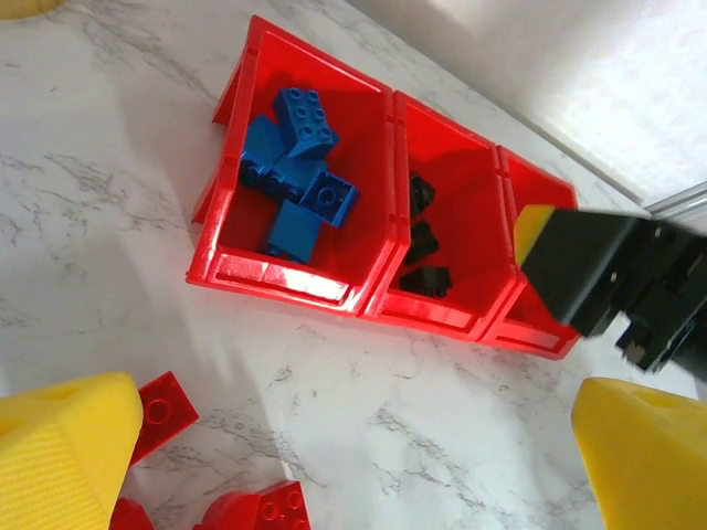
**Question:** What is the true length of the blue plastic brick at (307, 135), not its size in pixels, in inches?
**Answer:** Looks like 2 inches.

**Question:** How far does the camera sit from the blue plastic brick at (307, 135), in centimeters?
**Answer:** Depth: 31 centimeters.

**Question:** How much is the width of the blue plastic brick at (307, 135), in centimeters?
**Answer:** 4 centimeters or so.

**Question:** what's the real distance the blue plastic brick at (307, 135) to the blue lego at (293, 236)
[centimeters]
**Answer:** The distance is about 7 centimeters.

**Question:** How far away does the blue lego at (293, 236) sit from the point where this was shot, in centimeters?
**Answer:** The blue lego at (293, 236) sits about 30 centimeters away.

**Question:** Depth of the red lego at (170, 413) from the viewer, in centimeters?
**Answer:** I'd estimate 23 centimeters.

